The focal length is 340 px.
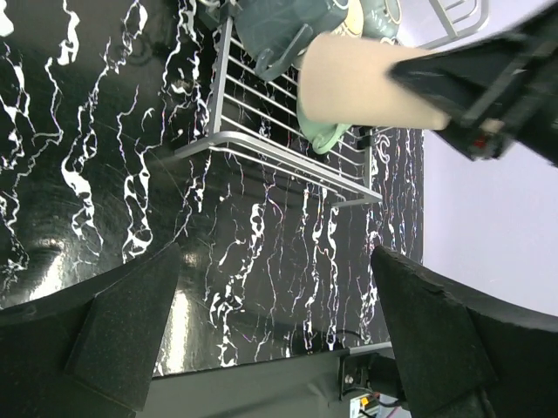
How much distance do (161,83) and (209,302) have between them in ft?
0.817

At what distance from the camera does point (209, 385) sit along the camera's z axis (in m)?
0.380

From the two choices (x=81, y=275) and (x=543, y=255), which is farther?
(x=543, y=255)

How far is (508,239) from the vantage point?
30.50 inches

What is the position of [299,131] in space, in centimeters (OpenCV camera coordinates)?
(3.0, -12.4, 52.6)

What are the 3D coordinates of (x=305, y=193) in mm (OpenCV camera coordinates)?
(39, -29, 528)

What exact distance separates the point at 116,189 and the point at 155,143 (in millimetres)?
65

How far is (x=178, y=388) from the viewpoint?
1.158 ft

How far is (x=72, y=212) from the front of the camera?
0.295 meters

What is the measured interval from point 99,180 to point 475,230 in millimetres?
824

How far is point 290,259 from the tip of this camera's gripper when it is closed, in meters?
0.349

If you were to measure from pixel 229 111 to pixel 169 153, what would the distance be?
0.349 feet

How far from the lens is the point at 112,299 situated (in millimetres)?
91

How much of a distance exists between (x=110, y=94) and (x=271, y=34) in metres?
0.179

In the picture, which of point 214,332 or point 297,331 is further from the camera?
point 297,331

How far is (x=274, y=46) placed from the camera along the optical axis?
37.7cm

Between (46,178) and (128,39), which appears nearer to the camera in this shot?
(46,178)

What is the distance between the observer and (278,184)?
19.14 inches

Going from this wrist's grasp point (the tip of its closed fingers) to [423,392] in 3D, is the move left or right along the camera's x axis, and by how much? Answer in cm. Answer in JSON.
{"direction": "right", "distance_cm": 4.5}

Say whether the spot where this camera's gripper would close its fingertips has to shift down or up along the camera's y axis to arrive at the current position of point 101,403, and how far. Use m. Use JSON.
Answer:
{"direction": "down", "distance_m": 0.030}

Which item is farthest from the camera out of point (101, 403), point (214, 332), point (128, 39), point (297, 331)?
point (297, 331)

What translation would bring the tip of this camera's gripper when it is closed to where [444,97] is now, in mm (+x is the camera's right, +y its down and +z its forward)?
(124, -105, 102)

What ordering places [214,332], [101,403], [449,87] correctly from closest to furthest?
1. [101,403]
2. [449,87]
3. [214,332]

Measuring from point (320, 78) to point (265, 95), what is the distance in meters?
0.181

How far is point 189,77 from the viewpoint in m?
0.389

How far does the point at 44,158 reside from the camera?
0.922 ft

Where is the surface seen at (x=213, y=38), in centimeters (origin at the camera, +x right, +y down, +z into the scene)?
(-8.3, -21.5, 41.8)
